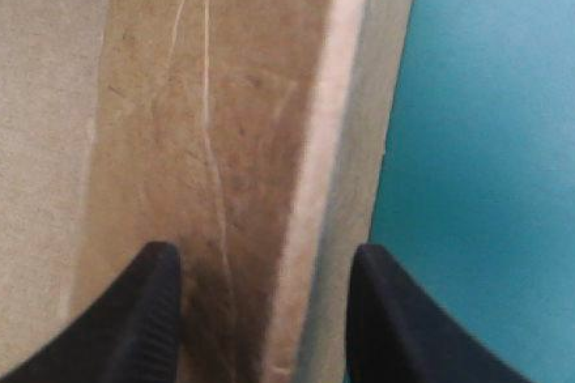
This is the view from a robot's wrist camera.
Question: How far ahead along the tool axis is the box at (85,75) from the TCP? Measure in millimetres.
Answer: Around 97 mm to go.

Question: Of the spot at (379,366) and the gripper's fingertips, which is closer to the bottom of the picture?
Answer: The spot at (379,366) is closer to the bottom edge than the gripper's fingertips.

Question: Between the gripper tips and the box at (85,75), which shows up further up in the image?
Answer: In the image, the box at (85,75) appears further up.

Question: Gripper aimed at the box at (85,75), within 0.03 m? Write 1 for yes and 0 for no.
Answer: 0

